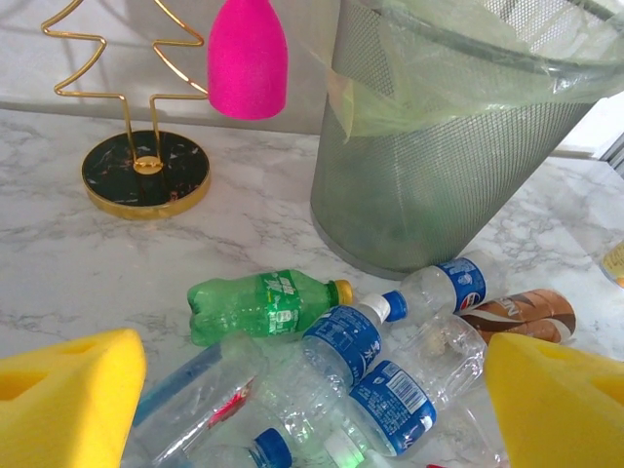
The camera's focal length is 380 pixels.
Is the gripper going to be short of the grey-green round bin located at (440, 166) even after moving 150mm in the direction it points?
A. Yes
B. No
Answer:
A
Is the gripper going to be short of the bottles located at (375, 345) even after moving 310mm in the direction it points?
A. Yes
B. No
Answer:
B
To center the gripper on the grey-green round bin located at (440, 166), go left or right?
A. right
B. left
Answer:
A
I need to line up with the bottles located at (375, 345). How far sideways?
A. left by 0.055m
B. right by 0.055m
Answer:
B
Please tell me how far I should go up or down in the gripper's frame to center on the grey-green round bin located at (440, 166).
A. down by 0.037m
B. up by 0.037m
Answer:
A
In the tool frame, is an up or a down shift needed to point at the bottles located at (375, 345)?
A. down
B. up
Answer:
A
